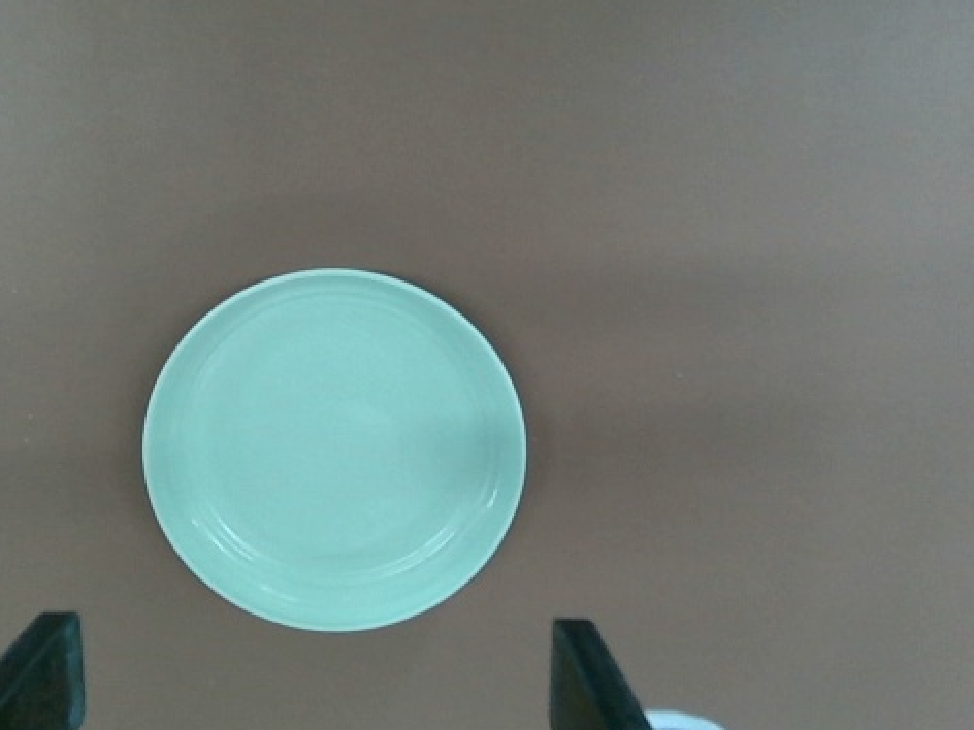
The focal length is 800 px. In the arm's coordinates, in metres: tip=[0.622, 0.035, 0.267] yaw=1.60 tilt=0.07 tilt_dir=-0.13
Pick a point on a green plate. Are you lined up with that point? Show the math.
Green plate: pixel (337, 444)
Spot straight below the gripper: (356, 364)
Error right in the image ≈ -0.011 m
Error up in the image ≈ -0.045 m
Image right, in the arm's axes = (cos(yaw), sin(yaw)) = (cos(1.60), sin(1.60)) = (-0.029, 1.000)
Image up, in the arm's axes = (-sin(yaw), cos(yaw)) = (-1.000, -0.029)
Move = error right · image right + error up · image up = -0.011 · (-0.029, 1.000) + (-0.045) · (-1.000, -0.029) = (0.045, -0.010) m
Goal = tip + move = (0.622, 0.035) + (0.045, -0.010) = (0.667, 0.025) m
Length of the move = √(0.045² + (-0.010)²) = 0.046 m
Lined up (within 0.02 m)? 0.046 ≥ 0.02, so no
